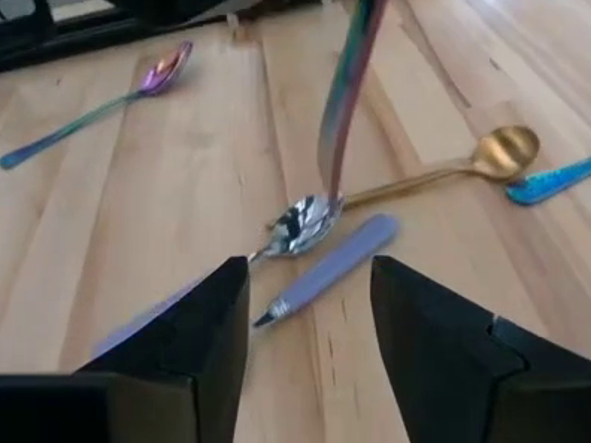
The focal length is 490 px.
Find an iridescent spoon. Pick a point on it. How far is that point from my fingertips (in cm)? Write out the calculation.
Where the fingertips would meet: pixel (318, 273), depth: about 10.9 cm
Iridescent spoon: pixel (163, 73), depth: about 46.3 cm
Ahead = object depth - fingertip depth = 46.3 - 10.9 = 35.4 cm
Right of the fingertips: about -11.4 cm
Down from the fingertips: about -13.1 cm
Straight-line distance = sqrt(ahead^2 + right^2 + down^2) = sqrt(35.4^2 + (-11.4)^2 + (-13.1)^2) = 39.4 cm
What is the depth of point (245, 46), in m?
0.506
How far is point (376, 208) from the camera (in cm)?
30.6
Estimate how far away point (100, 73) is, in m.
0.529
